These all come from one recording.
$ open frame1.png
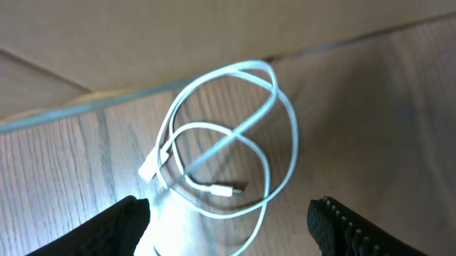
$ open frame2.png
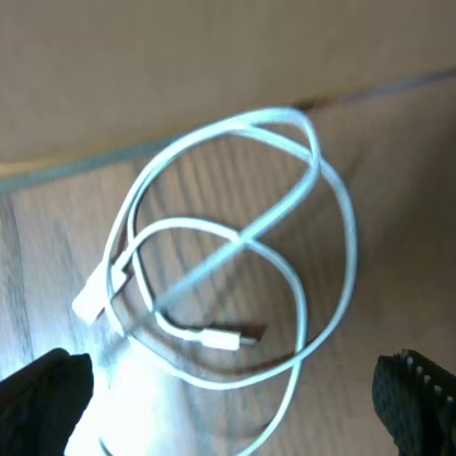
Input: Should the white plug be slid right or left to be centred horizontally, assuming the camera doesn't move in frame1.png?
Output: Right
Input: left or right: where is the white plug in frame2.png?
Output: Left
